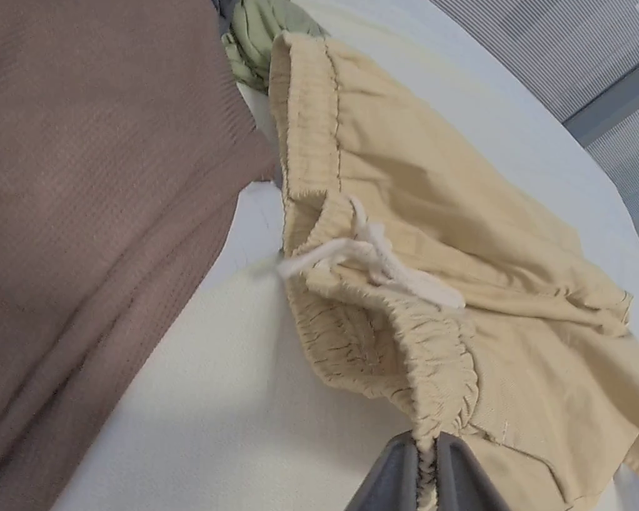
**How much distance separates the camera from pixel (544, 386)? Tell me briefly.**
Measured from the camera, pixel (544, 386) is 0.201 metres away.

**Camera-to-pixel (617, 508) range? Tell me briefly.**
Pixel (617, 508) has a depth from the camera of 0.177 metres.

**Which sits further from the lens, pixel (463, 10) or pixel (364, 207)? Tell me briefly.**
For pixel (364, 207) versus pixel (463, 10), the deeper object is pixel (463, 10).

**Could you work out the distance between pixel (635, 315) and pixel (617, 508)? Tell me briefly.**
Straight-line distance, pixel (635, 315) to pixel (617, 508): 0.442 metres.

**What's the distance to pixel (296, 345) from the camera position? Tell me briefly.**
The camera is separated from pixel (296, 345) by 0.152 metres.

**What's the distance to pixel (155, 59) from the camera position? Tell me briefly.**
The distance from the camera to pixel (155, 59) is 0.149 metres.

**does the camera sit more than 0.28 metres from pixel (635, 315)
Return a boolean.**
True

